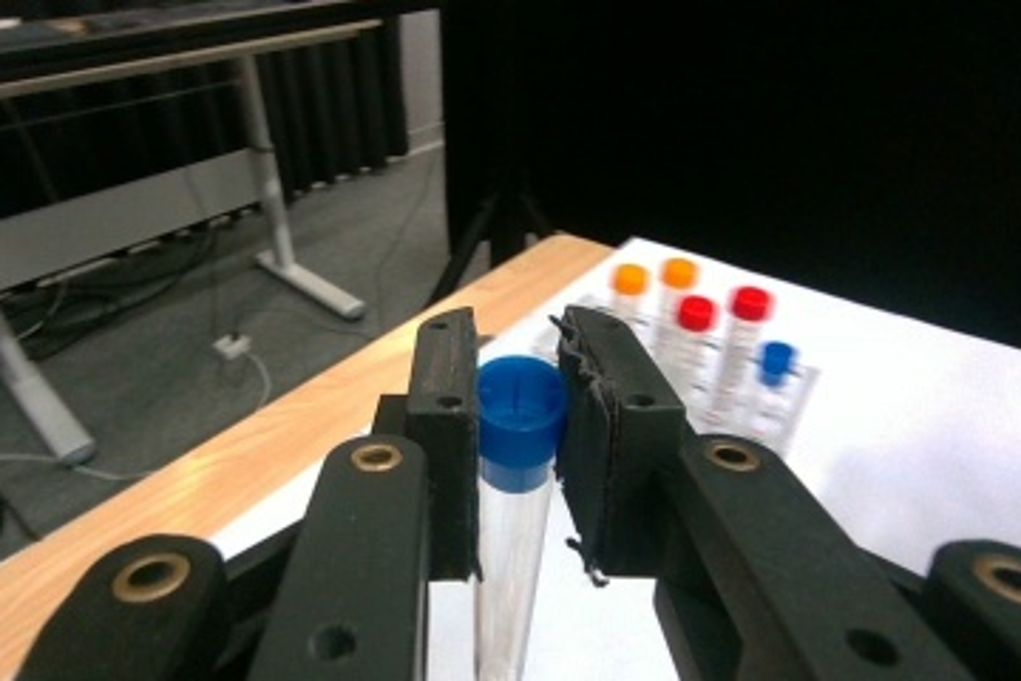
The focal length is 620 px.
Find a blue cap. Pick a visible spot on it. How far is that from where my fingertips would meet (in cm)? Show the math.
Where the fingertips would meet: at (511, 382), depth: about 11.4 cm
Blue cap: at (520, 384), depth: about 9.3 cm
Forward = object depth - fingertip depth = 9.3 - 11.4 = -2.1 cm
Right of the fingertips: about 0.0 cm
Down from the fingertips: about -0.1 cm
Distance = sqrt(forward^2 + right^2 + down^2) = sqrt((-2.1)^2 + 0.0^2 + (-0.1)^2) = 2.1 cm
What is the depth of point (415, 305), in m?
1.774
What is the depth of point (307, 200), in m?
2.412
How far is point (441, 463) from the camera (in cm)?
7.7
